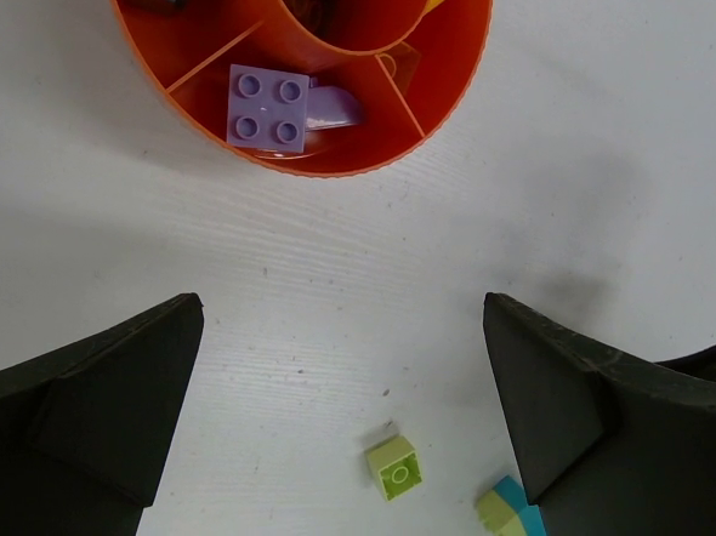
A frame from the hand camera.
To set a block down between the purple brick seen at (270,100) and the lime green brick seen at (393,462) in the image, which side of the purple brick seen at (270,100) should it go on, right or left?
Answer:
right
If a sheet slid horizontally across the camera's lens and covered the lime green brick seen at (393,462) before the purple brick seen at (270,100), which side did it come in from, left or right?
Answer:
right
Flicking between left and right images of a stereo camera here, which would appear to jump less: the purple brick seen at (270,100) or the lime green brick seen at (393,462)?
Answer:
the lime green brick
